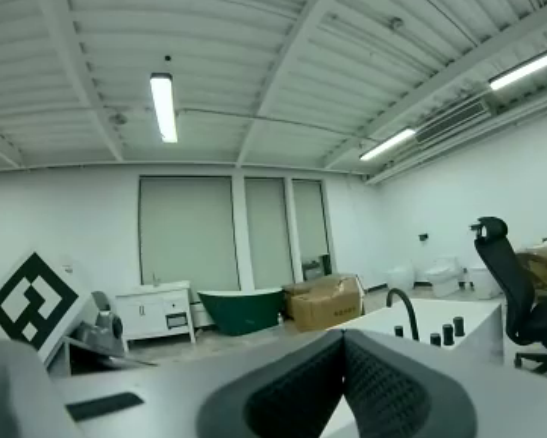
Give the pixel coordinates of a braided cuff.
braided cuff not visible
Looking at this photo, what's the depth of the spot at pixel (x=379, y=299)? Measure in centimetres. Number only.
374
